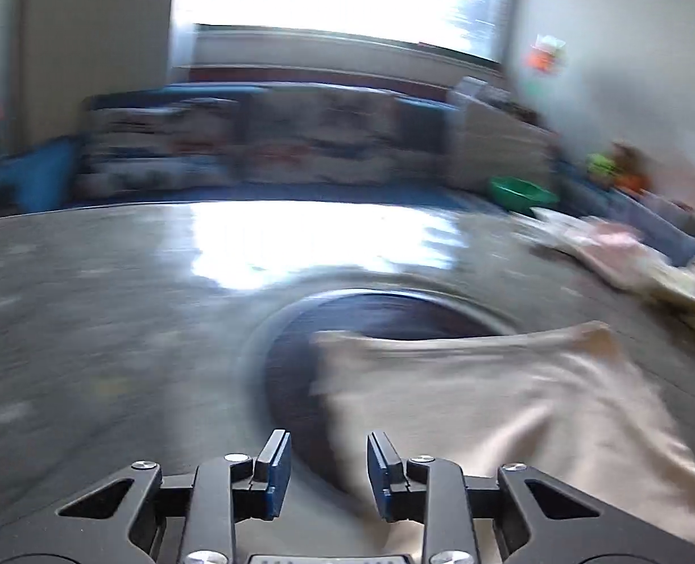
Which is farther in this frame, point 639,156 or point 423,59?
point 423,59

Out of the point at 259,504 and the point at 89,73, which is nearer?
the point at 259,504

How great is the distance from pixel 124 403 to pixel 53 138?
1.804 m

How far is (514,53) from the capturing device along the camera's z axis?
250.8 cm

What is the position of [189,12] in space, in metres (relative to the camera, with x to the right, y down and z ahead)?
(-0.834, -1.522, 1.872)

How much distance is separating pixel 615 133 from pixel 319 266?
7.073 feet

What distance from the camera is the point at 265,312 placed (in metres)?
0.347

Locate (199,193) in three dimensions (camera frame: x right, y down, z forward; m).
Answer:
(-0.535, -0.336, 1.463)

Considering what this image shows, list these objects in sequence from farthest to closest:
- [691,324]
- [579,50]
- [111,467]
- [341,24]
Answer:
[341,24]
[579,50]
[691,324]
[111,467]

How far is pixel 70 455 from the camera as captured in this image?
19.5 cm

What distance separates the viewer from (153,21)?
4.931 ft

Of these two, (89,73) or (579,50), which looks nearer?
(89,73)

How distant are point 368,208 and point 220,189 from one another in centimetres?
111.5

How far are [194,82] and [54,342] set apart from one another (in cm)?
198.5

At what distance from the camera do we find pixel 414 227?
0.549m

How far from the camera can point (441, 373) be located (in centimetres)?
30.7

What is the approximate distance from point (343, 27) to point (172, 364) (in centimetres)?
273.6

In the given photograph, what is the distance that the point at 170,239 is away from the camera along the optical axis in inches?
17.22

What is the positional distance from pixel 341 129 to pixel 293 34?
1.005m

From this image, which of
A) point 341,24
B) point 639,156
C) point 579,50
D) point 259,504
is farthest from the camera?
point 341,24

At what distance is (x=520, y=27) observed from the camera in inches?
94.29

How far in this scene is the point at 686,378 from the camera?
0.350 metres

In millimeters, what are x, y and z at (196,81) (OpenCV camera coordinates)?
(-736, -1035, 1866)
